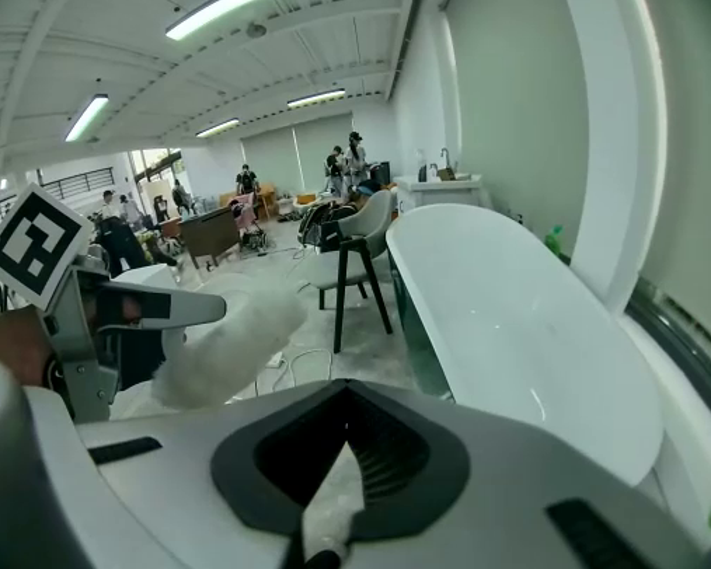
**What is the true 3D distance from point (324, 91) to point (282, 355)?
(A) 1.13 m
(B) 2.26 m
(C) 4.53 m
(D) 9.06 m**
(C)

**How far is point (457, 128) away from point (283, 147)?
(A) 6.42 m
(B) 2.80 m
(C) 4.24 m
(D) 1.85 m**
(C)

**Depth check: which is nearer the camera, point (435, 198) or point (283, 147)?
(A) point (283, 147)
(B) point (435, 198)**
(B)

